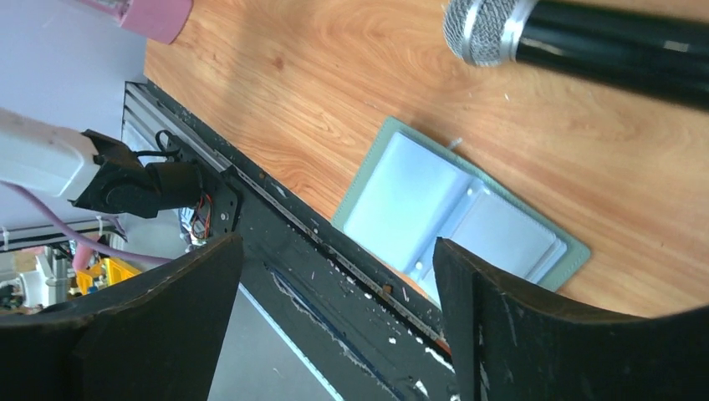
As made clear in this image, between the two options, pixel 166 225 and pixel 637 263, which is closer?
pixel 637 263

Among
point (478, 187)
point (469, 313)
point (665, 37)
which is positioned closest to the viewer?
point (469, 313)

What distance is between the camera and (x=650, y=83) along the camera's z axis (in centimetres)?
16.1

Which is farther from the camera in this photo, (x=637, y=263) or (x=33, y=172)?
(x=33, y=172)

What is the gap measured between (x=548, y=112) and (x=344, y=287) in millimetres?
228

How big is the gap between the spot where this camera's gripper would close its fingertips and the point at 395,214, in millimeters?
129

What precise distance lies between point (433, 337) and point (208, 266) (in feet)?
0.80

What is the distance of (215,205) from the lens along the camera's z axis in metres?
0.47

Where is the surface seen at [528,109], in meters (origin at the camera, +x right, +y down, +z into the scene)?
(0.112, -0.056, 0.224)

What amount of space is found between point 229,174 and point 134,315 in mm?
395

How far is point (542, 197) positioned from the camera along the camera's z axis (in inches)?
8.79

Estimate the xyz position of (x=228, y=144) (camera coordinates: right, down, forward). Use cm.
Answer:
(-15.4, -6.9, 45.2)

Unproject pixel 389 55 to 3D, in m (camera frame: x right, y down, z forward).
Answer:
(0.031, -0.114, 0.286)

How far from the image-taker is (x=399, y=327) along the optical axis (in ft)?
1.01

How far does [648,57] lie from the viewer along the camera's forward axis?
0.16 meters

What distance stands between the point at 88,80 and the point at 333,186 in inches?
21.41

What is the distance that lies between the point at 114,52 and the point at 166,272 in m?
0.68

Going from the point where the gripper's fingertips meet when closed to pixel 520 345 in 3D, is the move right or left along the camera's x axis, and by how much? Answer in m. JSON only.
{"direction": "right", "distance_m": 0.041}

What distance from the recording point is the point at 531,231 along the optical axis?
8.67 inches

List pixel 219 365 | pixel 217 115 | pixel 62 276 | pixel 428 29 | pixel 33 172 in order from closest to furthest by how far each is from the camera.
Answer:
pixel 428 29
pixel 33 172
pixel 217 115
pixel 219 365
pixel 62 276

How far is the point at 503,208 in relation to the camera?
0.23 m

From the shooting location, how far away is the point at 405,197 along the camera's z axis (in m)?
0.27

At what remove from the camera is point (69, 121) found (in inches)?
24.42

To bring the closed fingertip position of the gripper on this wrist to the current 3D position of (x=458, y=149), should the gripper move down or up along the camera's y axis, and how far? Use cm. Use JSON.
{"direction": "up", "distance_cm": 5.3}

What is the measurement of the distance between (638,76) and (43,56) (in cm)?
74.1

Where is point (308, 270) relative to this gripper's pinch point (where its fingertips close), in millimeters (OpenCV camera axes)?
(-38, 57, 226)

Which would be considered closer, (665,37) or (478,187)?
(665,37)
